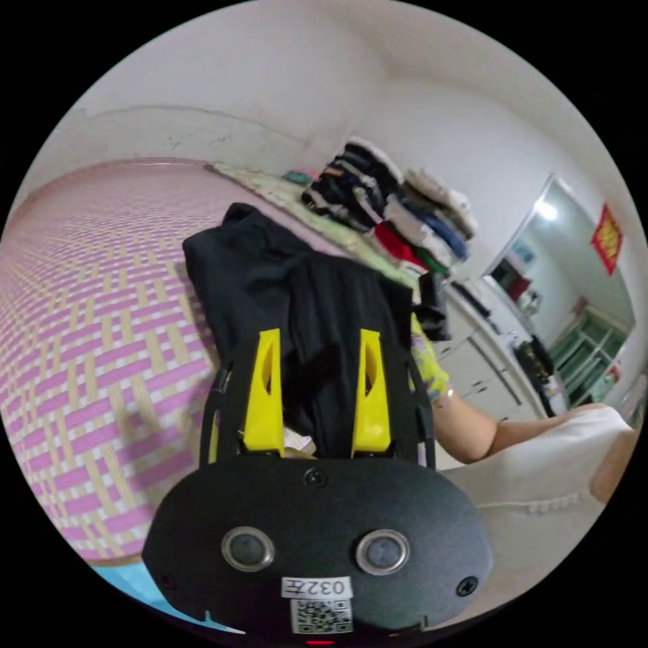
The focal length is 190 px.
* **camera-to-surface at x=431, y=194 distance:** 487 mm
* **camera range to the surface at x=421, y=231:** 541 mm
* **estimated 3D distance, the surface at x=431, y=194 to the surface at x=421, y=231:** 144 mm
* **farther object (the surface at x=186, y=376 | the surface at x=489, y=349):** The surface at x=489, y=349
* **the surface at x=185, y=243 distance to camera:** 198 mm
